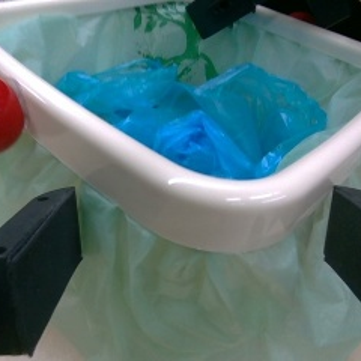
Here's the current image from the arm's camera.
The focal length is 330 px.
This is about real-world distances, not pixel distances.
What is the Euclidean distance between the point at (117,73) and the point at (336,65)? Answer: Around 0.122 m.
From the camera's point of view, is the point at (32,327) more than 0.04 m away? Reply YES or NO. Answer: YES.
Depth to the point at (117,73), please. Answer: Around 0.192 m.
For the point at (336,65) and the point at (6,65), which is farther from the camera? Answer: The point at (336,65).
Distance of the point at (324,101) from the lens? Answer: Around 0.181 m.
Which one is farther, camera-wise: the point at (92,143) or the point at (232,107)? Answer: The point at (232,107).
